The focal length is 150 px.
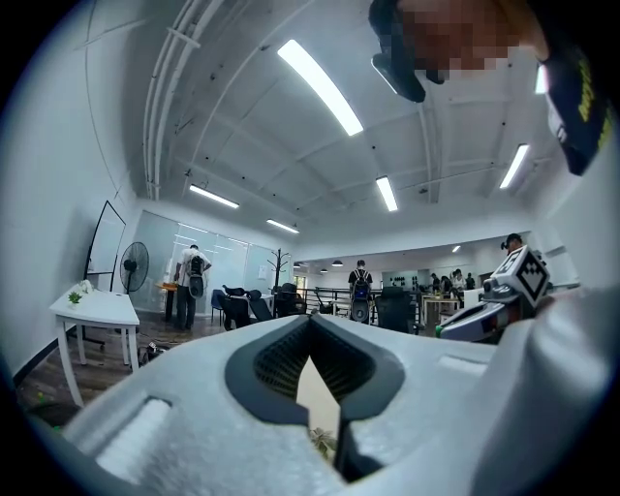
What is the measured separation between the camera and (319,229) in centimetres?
589.6

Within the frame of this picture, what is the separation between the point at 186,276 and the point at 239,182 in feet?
8.856

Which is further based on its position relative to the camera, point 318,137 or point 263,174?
point 263,174

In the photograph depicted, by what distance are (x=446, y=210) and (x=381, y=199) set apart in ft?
6.493

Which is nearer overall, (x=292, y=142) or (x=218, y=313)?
(x=292, y=142)

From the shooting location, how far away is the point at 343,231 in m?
5.229

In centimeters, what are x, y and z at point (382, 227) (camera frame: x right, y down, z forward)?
(229.5, -60.2, 443.2)

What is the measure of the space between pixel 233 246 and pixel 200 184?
214.4 cm

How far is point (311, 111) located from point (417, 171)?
2.693 m

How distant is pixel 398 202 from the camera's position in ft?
13.415

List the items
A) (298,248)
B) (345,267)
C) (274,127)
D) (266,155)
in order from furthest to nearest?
(298,248), (345,267), (266,155), (274,127)

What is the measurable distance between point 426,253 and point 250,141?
22.761 feet

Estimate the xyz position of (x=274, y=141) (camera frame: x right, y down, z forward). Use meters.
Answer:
(-0.740, -2.127, 2.584)

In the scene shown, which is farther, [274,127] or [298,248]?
[298,248]

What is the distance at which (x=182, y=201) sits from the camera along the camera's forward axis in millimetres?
3256

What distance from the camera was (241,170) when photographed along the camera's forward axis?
3292 millimetres

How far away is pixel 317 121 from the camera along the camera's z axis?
210.8cm

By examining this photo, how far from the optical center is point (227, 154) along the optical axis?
277.7 centimetres

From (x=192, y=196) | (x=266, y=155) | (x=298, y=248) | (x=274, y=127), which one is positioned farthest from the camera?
(x=298, y=248)

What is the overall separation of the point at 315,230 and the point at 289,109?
4.429 meters

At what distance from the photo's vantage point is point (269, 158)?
2979mm

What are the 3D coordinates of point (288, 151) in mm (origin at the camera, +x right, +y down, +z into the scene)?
(-489, -2035, 2824)

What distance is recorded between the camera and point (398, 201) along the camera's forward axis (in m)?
4.014
